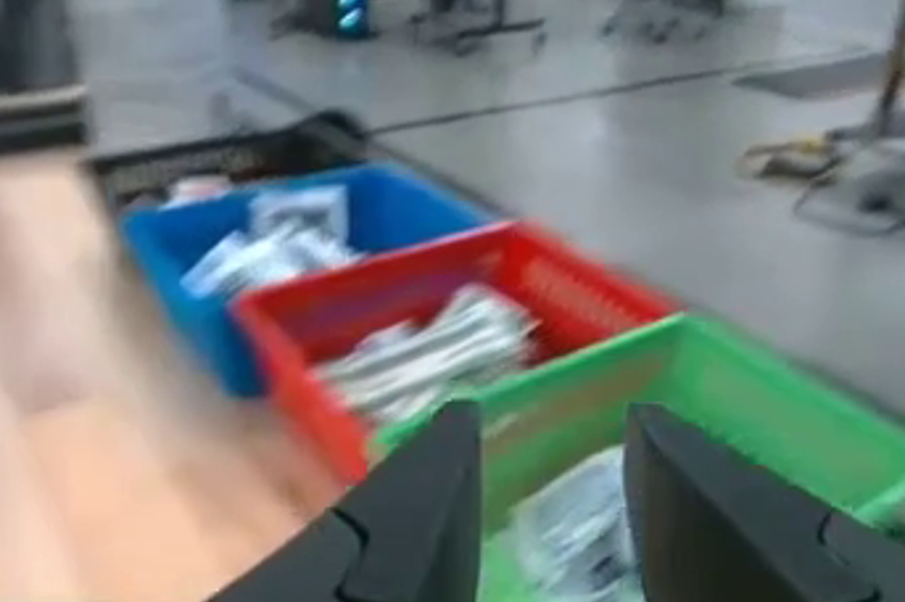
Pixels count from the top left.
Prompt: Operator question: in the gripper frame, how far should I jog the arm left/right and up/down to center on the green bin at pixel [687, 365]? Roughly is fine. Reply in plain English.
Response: To line the gripper up with the green bin at pixel [687, 365] in its own frame, it should move 3 inches to the right and 4 inches down.

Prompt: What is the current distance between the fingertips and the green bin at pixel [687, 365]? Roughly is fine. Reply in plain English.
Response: About 10 inches from the green bin at pixel [687, 365].

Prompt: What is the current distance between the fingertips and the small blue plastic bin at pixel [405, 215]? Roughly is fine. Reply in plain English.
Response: About 15 inches from the small blue plastic bin at pixel [405, 215].

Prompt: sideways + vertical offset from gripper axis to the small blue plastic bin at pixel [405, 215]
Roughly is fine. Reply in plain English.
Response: The in-plane displacement from the gripper axis to the small blue plastic bin at pixel [405, 215] amounts to 2 inches to the left and 3 inches down.

